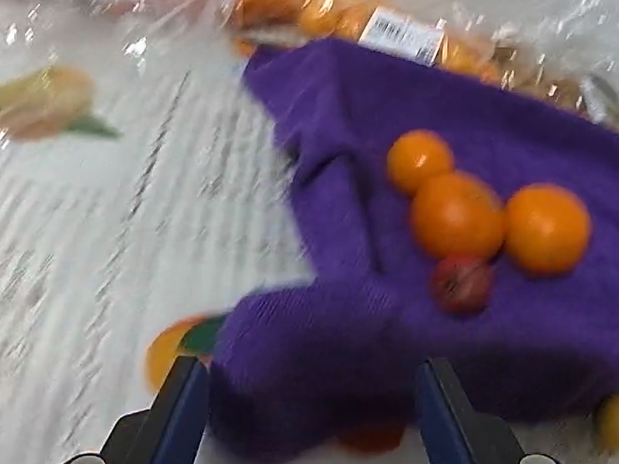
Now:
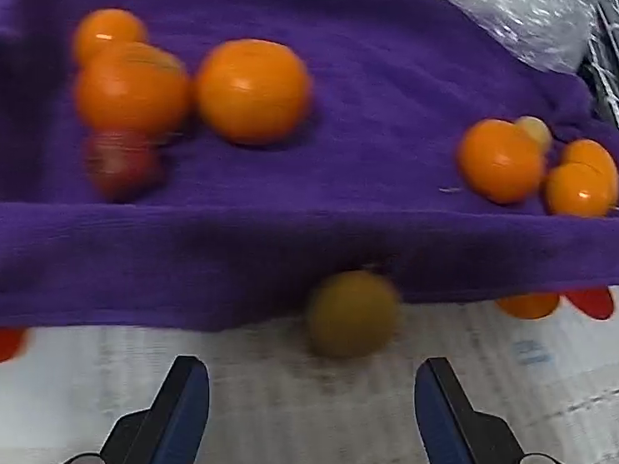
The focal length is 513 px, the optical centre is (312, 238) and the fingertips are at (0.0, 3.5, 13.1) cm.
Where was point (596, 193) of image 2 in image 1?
out of view
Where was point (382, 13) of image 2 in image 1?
[593, 153]
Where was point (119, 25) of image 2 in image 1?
[434, 150]
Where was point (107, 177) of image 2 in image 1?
[461, 298]
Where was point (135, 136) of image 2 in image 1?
[477, 263]
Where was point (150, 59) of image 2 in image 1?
[479, 194]
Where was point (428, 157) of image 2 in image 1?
out of view
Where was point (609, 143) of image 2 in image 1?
out of view
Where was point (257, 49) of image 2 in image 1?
[556, 195]
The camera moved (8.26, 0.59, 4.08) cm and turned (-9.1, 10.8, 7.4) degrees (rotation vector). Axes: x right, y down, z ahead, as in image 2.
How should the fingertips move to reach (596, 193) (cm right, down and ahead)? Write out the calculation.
In image 1: out of view, so can't triangulate
Depth: about 21.9 cm
Right of the camera: about 13.6 cm
Down from the camera: about -2.1 cm
From the fingertips = (right, down, depth) - fingertips = (13.6, -2.1, 21.9) - (0.0, 3.5, 13.1) = (13.6, -5.6, 8.8) cm
Between the fingers? no
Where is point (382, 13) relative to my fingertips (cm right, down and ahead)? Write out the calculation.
In image 1: (593, 153)
Lens distortion: too large to triangulate
Depth: about 30.2 cm
Right of the camera: about 4.4 cm
Down from the camera: about -14.3 cm
From the fingertips = (right, down, depth) - fingertips = (4.4, -14.3, 30.2) - (0.0, 3.5, 13.1) = (4.4, -17.8, 17.1) cm
Between the fingers? no
